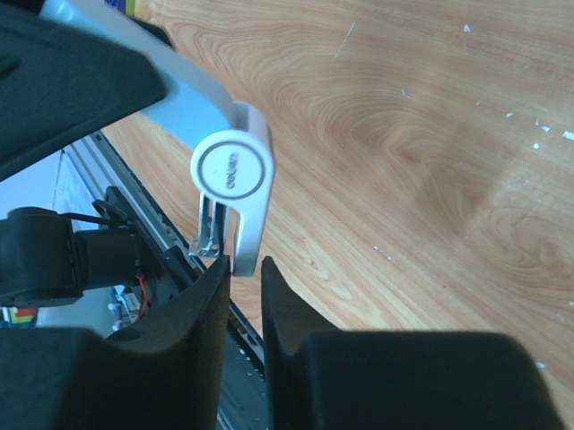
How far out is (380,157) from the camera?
0.730 feet

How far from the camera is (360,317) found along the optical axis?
0.235 meters

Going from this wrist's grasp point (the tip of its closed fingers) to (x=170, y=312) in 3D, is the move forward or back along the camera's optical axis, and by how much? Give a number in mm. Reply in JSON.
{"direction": "back", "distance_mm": 60}

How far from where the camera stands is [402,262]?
216mm

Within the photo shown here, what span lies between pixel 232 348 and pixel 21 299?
183 mm

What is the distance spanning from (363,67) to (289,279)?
0.147 meters

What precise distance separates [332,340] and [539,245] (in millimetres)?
172

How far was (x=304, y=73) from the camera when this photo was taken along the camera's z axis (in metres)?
0.258

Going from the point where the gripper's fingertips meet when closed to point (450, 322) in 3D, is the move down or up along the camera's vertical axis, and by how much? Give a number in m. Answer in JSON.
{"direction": "down", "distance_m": 0.036}

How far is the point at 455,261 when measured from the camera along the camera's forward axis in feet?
0.645

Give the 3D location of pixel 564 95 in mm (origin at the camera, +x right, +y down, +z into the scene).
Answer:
(114, -49, 165)

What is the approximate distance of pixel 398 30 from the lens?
212mm

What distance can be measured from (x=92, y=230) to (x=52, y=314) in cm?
19.0

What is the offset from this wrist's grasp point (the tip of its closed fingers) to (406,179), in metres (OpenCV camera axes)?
(0.080, -0.038, 0.064)

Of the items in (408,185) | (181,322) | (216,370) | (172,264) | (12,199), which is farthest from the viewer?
(12,199)

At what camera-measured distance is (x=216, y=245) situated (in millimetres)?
143

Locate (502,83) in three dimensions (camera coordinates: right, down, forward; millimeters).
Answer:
(97, -59, 180)

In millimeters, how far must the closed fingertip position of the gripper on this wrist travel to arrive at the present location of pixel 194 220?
219

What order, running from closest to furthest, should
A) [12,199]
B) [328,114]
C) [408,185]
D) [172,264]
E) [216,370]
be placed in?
[216,370] → [408,185] → [328,114] → [172,264] → [12,199]

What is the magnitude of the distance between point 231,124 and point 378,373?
9.9 centimetres

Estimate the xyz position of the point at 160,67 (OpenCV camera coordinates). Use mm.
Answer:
(-35, -41, 103)

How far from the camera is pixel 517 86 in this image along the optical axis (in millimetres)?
176

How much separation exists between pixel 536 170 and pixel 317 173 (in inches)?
4.74

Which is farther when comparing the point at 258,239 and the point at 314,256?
the point at 314,256

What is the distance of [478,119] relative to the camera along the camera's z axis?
187mm

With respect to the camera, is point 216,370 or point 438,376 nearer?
point 438,376

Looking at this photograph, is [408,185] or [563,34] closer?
[563,34]
